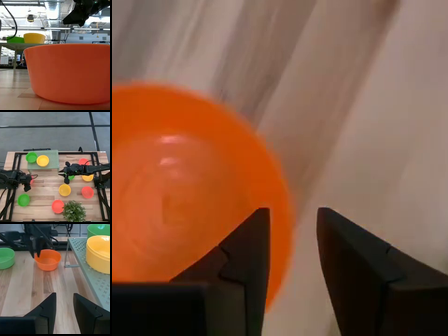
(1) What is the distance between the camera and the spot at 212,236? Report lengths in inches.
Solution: roughly 6.5 inches
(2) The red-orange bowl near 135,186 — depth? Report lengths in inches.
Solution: roughly 6.2 inches
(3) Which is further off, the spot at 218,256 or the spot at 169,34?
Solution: the spot at 169,34
